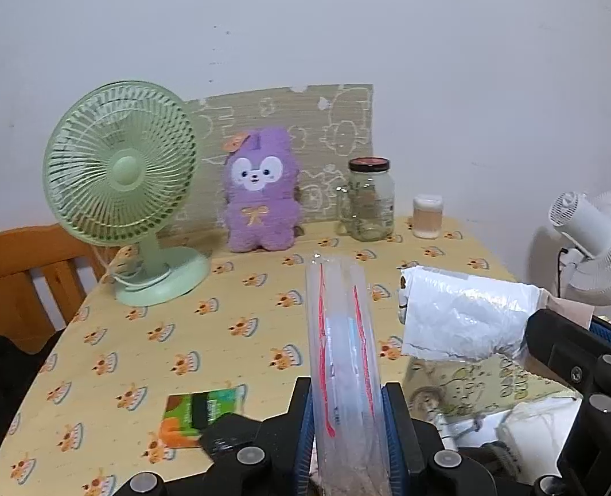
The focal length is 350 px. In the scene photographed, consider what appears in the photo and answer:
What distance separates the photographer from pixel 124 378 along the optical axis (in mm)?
362

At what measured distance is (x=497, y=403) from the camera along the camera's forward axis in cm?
24.2

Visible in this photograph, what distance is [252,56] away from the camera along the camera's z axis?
596 millimetres

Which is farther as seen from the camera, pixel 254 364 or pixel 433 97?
pixel 433 97

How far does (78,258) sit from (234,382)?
1.967 feet

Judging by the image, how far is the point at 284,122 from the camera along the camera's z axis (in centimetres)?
65.4

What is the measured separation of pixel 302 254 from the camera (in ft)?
1.994

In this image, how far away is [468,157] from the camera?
0.700m

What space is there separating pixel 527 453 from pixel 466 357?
0.525ft

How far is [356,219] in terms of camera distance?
621 millimetres

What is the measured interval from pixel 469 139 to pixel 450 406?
2.040 ft

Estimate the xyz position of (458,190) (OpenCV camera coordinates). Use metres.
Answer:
(0.334, -0.137, 0.730)

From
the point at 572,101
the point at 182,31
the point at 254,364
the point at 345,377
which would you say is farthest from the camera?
the point at 572,101

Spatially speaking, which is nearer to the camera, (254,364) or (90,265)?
(254,364)

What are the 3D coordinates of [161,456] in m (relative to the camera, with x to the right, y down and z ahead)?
(-0.138, 0.183, 0.263)

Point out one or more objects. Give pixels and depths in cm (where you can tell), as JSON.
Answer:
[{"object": "glass jar", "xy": [370, 199]}, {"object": "small cup", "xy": [427, 217], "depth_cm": 61.6}, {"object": "clear plastic pouch", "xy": [344, 346]}, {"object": "green-orange pack", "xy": [203, 411], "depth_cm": 28.0}, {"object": "basket", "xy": [479, 377], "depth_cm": 23.0}, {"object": "purple plush", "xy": [261, 196], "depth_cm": 60.1}]

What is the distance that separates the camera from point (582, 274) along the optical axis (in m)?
0.626
